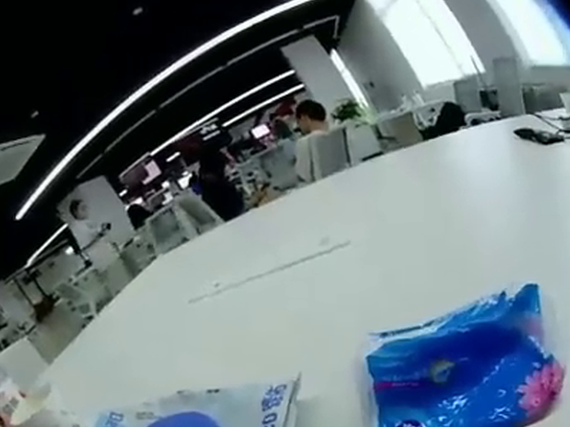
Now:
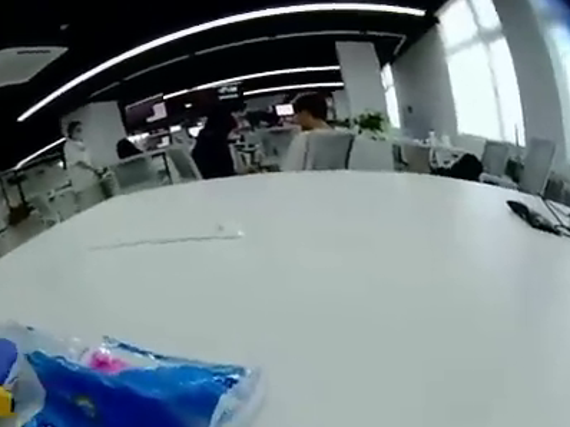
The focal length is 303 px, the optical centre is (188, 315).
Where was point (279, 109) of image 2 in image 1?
[256, 132]
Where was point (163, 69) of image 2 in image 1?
[137, 130]
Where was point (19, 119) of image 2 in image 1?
[17, 217]
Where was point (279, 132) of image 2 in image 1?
[267, 154]
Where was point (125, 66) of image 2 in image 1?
[101, 138]
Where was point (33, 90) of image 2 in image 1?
[23, 185]
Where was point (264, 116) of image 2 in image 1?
[243, 145]
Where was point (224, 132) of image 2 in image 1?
[220, 170]
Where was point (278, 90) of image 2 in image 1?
[250, 113]
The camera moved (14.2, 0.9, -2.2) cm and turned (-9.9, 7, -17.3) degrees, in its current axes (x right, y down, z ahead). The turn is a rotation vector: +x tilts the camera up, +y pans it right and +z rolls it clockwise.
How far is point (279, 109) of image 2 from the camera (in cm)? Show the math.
Match in image 1: (256, 132)
Lens distortion: too large to triangulate
Estimated depth ≈ 448.4 cm
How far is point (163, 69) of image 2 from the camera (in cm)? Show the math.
Match in image 1: (137, 130)
Lens distortion: too large to triangulate
Estimated depth ≈ 407.1 cm
